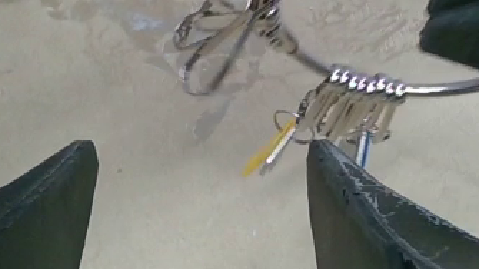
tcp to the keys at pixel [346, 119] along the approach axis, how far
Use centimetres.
Around 3.5 centimetres.
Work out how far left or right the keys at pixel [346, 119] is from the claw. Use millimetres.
49 millimetres to the right.
